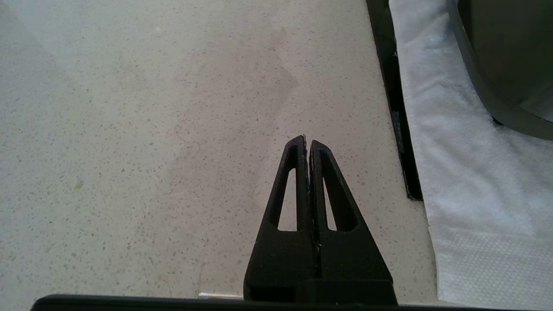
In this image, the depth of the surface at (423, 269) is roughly 26.4 cm.
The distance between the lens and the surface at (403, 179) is 31.0 cm.
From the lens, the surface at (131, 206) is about 29.5 cm away.
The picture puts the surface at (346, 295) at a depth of 6.4 cm.
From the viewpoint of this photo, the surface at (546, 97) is 28.3 cm away.
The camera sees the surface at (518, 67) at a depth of 30.2 cm.
